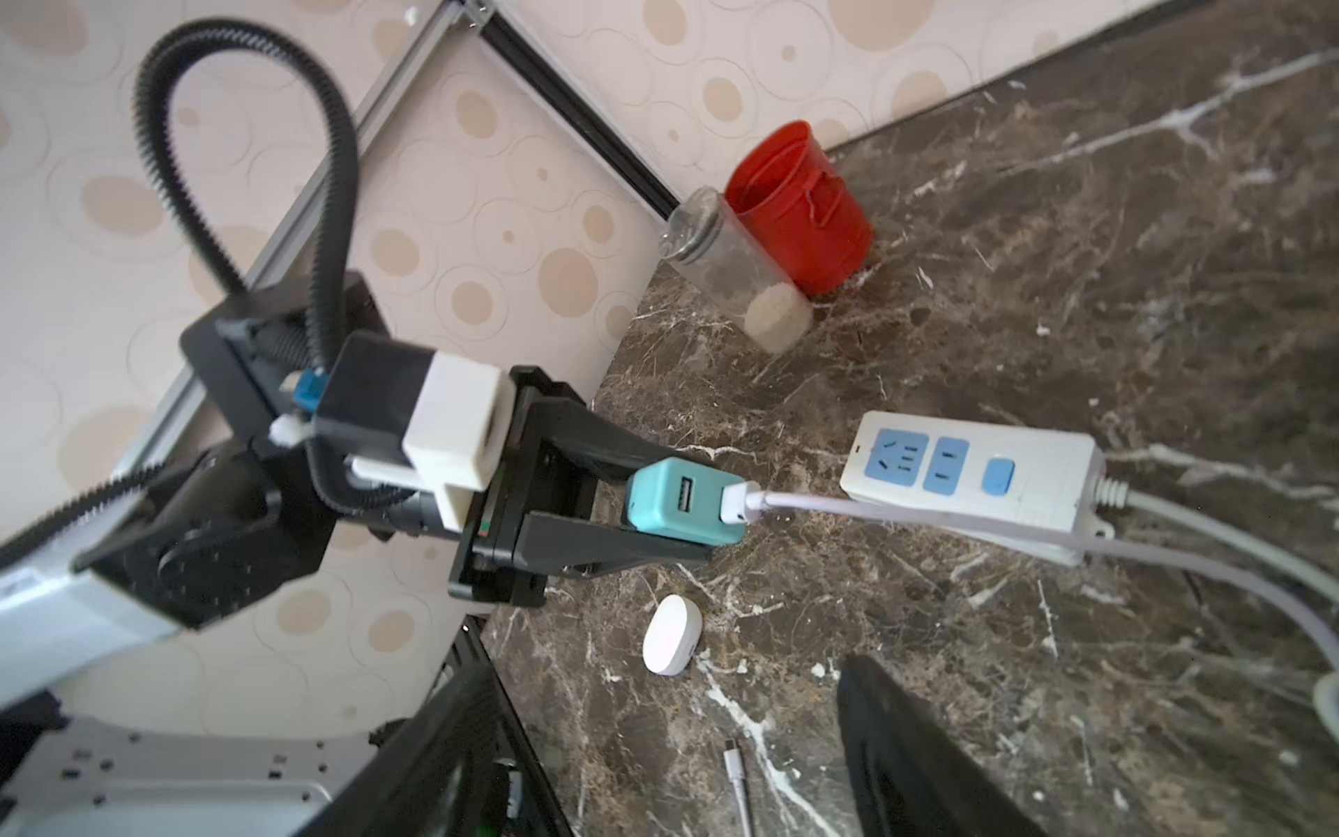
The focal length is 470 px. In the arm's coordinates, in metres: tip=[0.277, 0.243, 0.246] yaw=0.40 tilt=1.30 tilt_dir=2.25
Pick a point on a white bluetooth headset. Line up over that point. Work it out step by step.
White bluetooth headset: pixel (671, 635)
Spot straight below the gripper: (1026, 787)
Offset right in the image ~ -0.207 m
Offset up in the image ~ 0.103 m
Image right, in the arm's axes = (cos(yaw), sin(yaw)) = (cos(0.40), sin(0.40)) = (0.921, 0.389)
Image up, in the arm's axes = (-sin(yaw), cos(yaw)) = (-0.389, 0.921)
Move = offset right * image right + offset up * image up = -0.207 * (0.921, 0.389) + 0.103 * (-0.389, 0.921) = (-0.231, 0.014) m
New position = tip + move = (0.277, 0.243) + (-0.231, 0.014) = (0.046, 0.257) m
Distance to move = sqrt((-0.231)**2 + 0.014**2) = 0.231 m
Lined up before moving (within 0.02 m)? 0.231 >= 0.02, so no
